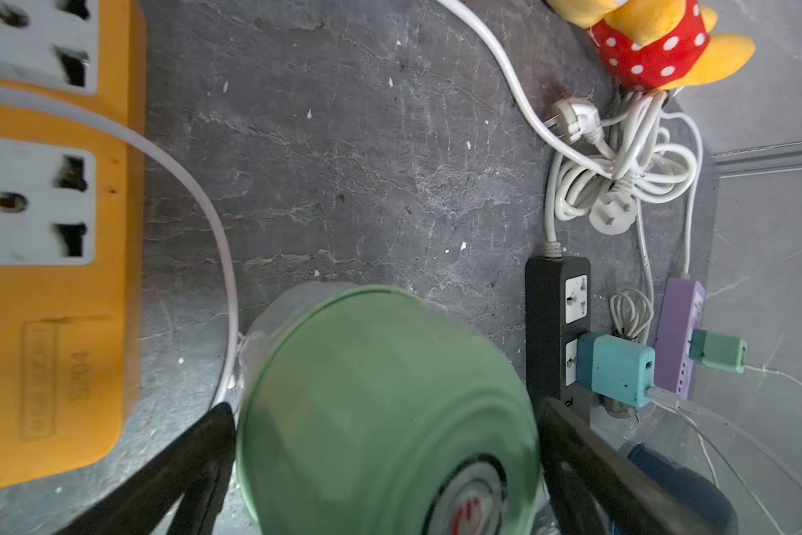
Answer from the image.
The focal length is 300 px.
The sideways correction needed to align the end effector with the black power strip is five inches right.
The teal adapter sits nine inches from the gripper's fingertips.
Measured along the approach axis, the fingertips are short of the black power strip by six inches.
